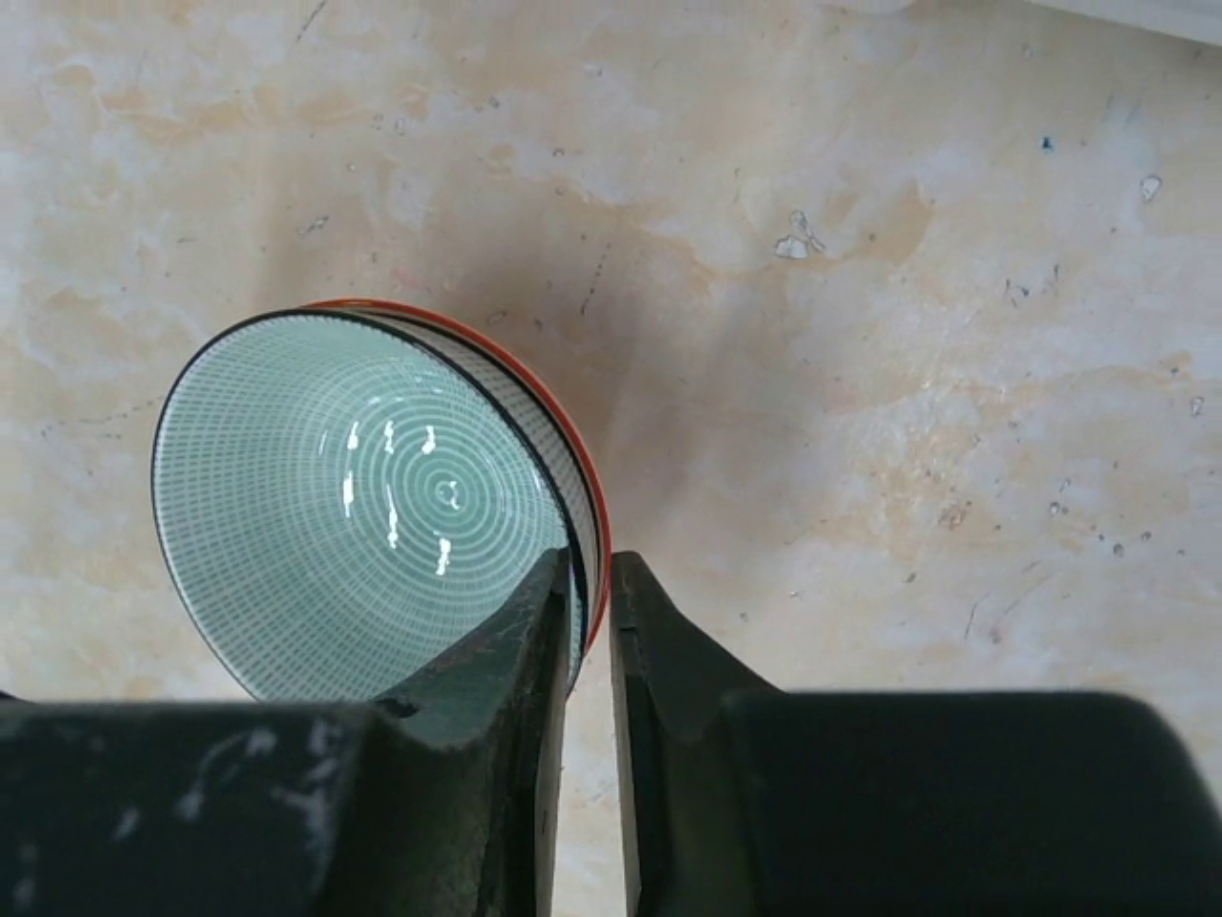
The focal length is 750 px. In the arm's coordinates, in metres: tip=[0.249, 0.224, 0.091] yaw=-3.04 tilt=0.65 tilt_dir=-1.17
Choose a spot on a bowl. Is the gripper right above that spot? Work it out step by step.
Bowl: at (363, 501)
Going straight down, the gripper lands at: (598, 555)
Gap right in the image ≈ -0.071 m
Gap up in the image ≈ -0.004 m
Image right, in the arm's axes = (cos(yaw), sin(yaw)) = (cos(-3.04), sin(-3.04)) = (-0.995, -0.101)
Image up, in the arm's axes = (-sin(yaw), cos(yaw)) = (0.101, -0.995)
Move = gap right * image right + gap up * image up = -0.071 * (-0.995, -0.101) + (-0.004) * (0.101, -0.995) = (0.070, 0.011) m
New position = tip + move = (0.249, 0.224) + (0.070, 0.011) = (0.319, 0.235) m
Distance to move = sqrt(0.070^2 + 0.011^2) = 0.071 m
Lined up (within 0.02 m)? 0.071 >= 0.02, so no
